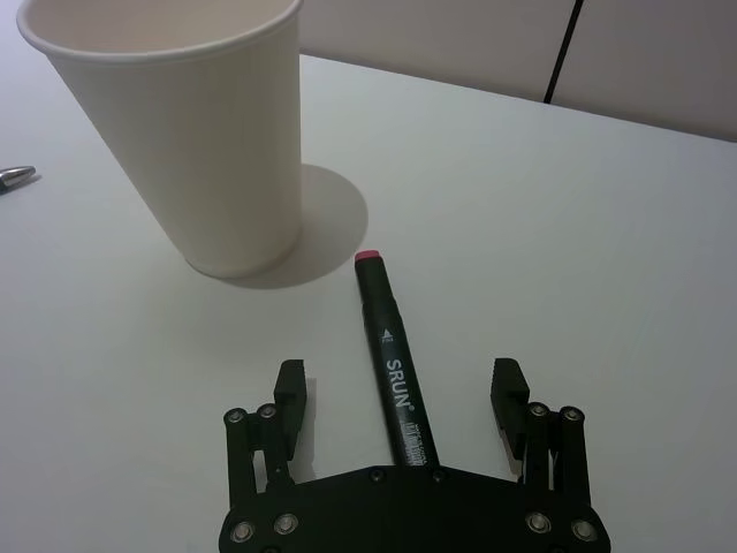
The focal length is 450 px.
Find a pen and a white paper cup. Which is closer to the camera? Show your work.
Pen: at (408, 425), depth: about 16.4 cm
White paper cup: at (185, 85), depth: about 13.3 cm
Depths: 13.3 < 16.4
Closer to the camera: white paper cup
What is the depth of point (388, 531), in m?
0.103
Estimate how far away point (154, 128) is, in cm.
14.5
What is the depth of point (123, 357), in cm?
19.4
